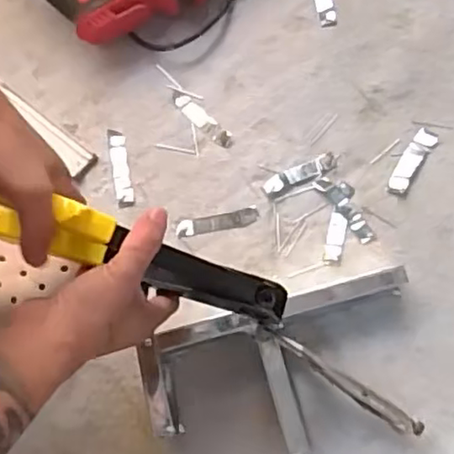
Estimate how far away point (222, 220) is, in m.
0.65
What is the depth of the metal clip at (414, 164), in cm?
66.4
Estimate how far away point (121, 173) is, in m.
0.67
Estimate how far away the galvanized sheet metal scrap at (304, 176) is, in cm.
66.4
